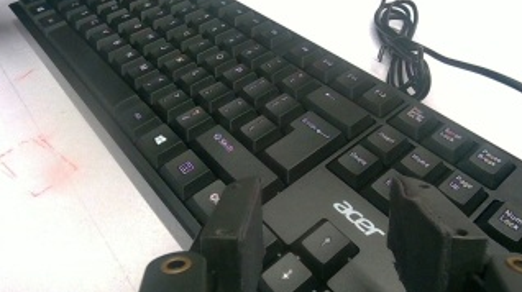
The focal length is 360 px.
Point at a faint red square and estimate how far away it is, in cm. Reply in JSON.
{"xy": [33, 164], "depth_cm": 18.7}
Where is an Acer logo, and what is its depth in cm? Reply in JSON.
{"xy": [363, 223], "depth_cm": 13.9}
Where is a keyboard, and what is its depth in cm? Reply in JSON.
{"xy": [224, 102], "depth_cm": 18.3}
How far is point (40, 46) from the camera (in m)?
0.239
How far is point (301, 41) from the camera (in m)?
0.217
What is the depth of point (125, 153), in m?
0.171
